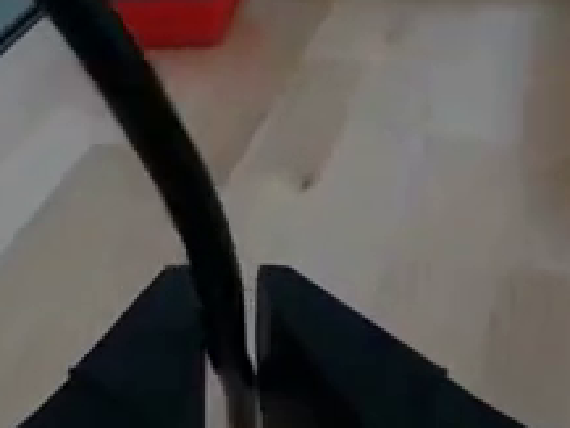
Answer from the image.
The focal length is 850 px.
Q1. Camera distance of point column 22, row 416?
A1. 308 millimetres.

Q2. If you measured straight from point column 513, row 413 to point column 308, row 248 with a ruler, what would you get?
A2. 109 millimetres.

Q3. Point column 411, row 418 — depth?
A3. 71 millimetres.

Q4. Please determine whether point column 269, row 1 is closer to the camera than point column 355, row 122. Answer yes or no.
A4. No.

